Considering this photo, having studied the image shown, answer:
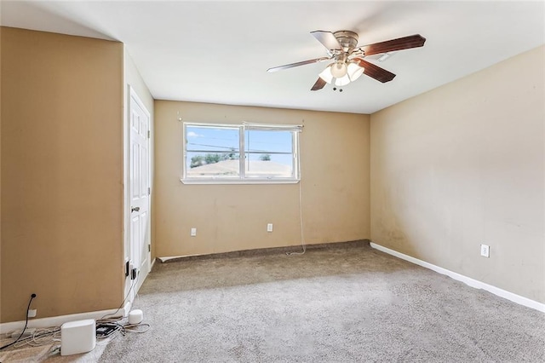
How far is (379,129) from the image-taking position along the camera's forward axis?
4281 millimetres

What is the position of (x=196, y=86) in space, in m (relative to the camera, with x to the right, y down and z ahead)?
(-0.90, -1.12, 3.14)

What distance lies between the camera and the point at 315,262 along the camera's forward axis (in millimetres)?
3584

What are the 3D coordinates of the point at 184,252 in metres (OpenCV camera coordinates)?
(-1.23, 0.99, 3.69)

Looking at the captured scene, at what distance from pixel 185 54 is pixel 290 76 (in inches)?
42.5

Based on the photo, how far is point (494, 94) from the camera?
8.46 ft

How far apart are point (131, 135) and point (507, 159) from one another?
3.49 m

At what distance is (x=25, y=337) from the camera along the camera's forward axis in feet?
6.14

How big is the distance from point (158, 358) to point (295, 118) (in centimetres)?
344

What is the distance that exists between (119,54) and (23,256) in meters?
1.71

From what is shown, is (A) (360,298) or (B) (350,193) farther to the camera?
(B) (350,193)

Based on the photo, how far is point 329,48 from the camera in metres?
1.83

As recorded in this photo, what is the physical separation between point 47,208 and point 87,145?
550mm

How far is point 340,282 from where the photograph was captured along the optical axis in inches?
114

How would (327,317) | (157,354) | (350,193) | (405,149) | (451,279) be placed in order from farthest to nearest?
(350,193) > (405,149) > (451,279) > (327,317) > (157,354)

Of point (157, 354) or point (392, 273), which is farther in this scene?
point (392, 273)

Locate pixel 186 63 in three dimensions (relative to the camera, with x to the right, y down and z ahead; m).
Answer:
(-0.83, -1.13, 2.55)

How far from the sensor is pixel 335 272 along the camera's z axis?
10.5 ft

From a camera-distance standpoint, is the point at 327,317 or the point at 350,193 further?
the point at 350,193

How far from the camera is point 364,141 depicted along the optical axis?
14.8ft

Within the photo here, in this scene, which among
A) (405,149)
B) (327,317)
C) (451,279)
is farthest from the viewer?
(405,149)

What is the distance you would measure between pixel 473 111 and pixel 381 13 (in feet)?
5.78

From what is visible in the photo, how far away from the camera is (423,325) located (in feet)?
6.59
